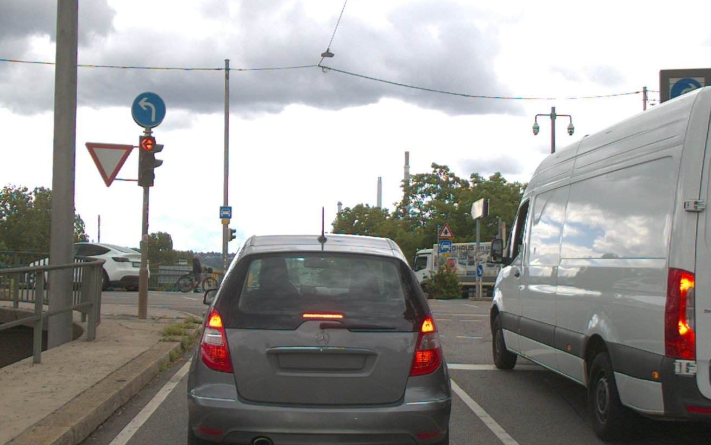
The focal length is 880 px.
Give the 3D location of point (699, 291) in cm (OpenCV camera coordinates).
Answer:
(220, 42, 566)

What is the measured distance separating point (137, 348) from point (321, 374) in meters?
6.10

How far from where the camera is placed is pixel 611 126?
7957 millimetres

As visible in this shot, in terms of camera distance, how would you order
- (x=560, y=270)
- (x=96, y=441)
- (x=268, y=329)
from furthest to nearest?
(x=560, y=270) → (x=96, y=441) → (x=268, y=329)

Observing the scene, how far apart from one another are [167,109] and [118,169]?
135 cm

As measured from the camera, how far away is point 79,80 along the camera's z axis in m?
12.1

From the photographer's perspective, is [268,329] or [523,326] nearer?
[268,329]

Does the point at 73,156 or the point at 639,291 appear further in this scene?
the point at 73,156

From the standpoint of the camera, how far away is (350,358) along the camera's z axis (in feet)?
17.9

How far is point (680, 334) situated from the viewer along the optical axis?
5.88 m

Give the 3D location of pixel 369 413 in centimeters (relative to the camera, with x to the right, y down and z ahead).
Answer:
(9, 111, 534)

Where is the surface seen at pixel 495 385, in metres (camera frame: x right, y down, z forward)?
(1.59, 1.77, 9.98)

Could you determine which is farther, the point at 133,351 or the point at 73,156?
the point at 73,156

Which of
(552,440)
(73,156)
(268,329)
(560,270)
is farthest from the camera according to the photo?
(73,156)

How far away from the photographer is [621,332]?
6.89m

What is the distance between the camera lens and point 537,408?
28.0ft

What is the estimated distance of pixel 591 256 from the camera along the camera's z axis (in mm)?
7906

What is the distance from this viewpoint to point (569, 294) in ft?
27.7

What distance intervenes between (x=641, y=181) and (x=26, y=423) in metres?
4.95

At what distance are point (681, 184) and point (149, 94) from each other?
11.4m

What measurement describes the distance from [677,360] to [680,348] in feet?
0.59

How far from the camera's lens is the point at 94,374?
8.68 m

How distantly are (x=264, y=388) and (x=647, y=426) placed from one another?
118 inches
